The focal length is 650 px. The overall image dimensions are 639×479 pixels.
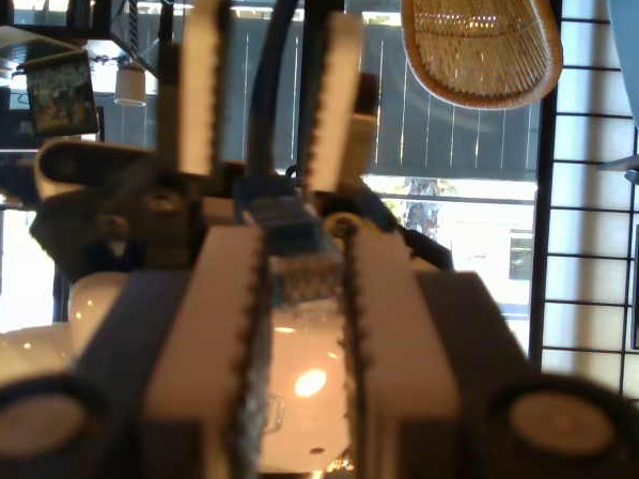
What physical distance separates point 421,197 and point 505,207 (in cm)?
33.0

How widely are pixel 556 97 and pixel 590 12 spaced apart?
26.2cm

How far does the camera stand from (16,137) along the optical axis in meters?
1.843

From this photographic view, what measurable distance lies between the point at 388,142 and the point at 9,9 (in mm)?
1420

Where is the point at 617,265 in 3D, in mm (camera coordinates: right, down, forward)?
(971, 86, 2145)

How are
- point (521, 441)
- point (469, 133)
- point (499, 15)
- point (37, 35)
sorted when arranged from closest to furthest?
point (521, 441) → point (37, 35) → point (499, 15) → point (469, 133)

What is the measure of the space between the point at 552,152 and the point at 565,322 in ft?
1.885

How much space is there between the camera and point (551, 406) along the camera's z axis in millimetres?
72

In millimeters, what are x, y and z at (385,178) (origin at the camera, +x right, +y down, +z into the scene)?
(269, -252, 2669)

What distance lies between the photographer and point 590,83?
2029mm

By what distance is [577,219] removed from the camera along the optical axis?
213.0cm

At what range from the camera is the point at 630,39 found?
1415 millimetres

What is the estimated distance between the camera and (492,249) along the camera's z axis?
2.549 m

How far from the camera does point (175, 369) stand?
0.079 metres

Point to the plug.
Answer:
(298, 257)

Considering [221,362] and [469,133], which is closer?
[221,362]

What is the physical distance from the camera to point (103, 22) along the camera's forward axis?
59.75 inches

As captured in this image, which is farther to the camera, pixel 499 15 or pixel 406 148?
pixel 406 148
